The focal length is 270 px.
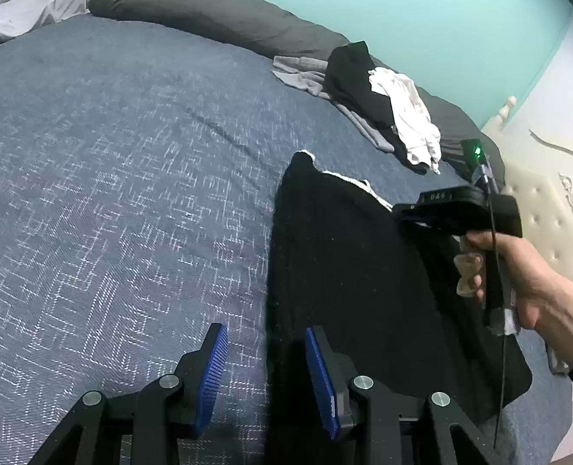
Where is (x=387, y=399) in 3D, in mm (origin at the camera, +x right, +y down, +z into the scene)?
(33, 51, 67)

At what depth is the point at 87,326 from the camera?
105 mm

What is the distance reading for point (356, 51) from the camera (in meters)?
0.69

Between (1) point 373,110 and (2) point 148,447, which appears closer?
(2) point 148,447

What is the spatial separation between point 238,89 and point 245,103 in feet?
0.19

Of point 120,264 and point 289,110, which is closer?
point 120,264

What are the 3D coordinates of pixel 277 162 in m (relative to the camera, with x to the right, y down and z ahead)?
(-0.009, -0.078, 0.291)

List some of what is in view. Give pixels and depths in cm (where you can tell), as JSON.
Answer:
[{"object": "blue patterned bedspread", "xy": [91, 181], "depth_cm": 15.8}, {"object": "black garment", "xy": [350, 268], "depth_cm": 22.7}, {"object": "dark grey bolster", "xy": [200, 5]}, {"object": "cream headboard", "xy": [557, 216]}]

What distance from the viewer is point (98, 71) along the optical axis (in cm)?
27.1

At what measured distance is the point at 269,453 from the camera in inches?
4.35

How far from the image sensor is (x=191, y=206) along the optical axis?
0.632ft

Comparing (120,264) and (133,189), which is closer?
(120,264)

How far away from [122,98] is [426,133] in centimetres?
74.4

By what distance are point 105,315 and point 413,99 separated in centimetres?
86.0

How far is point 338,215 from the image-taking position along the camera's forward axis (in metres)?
0.26

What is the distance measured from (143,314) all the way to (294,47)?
0.82 meters

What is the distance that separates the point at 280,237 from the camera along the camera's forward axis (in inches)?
8.20

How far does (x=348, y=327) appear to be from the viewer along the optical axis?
19.0 cm
